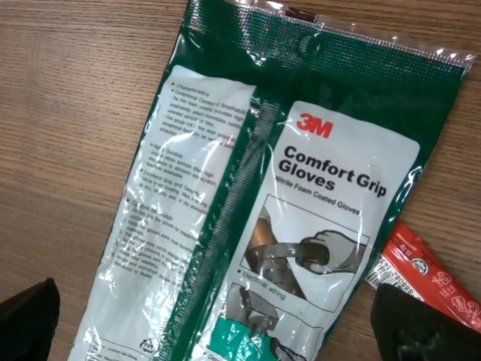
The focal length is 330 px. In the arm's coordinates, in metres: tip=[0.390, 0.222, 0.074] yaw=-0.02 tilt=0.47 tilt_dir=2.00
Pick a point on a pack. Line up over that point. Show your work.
Pack: at (218, 336)
Where the gripper would land: (244, 250)
Offset right in the image ≈ -0.013 m
Offset up in the image ≈ -0.044 m
Image right, in the arm's axes = (cos(yaw), sin(yaw)) = (cos(-0.02), sin(-0.02)) = (1.000, -0.020)
Image up, in the arm's axes = (-sin(yaw), cos(yaw)) = (0.020, 1.000)
Move = offset right × image right + offset up × image up = -0.013 × (1.000, -0.020) + (-0.044) × (0.020, 1.000) = (-0.014, -0.044) m
New position = tip + move = (0.390, 0.222) + (-0.014, -0.044) = (0.376, 0.178) m
Distance to move = √((-0.014)² + (-0.044)²) = 0.046 m
Already lined up (within 0.02 m)? 0.046 ≥ 0.02, so no
